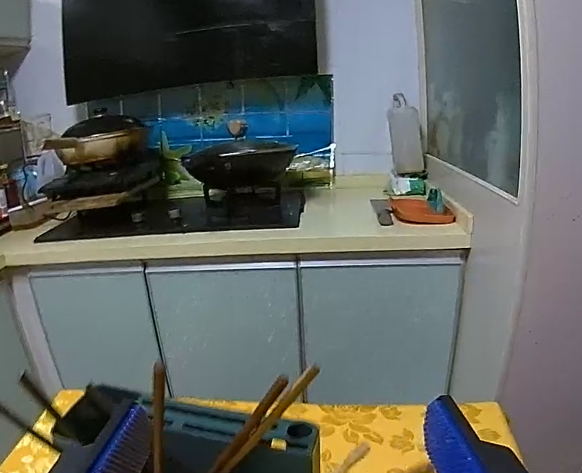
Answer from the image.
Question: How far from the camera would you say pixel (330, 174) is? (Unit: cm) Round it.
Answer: 147 cm.

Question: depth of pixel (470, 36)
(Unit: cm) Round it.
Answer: 85 cm.

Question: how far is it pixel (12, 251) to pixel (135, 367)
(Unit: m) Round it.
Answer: 0.47 m.

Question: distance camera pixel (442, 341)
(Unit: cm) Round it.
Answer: 101 cm.

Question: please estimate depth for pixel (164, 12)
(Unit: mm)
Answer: 1220 mm.

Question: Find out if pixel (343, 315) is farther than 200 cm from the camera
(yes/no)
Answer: No.

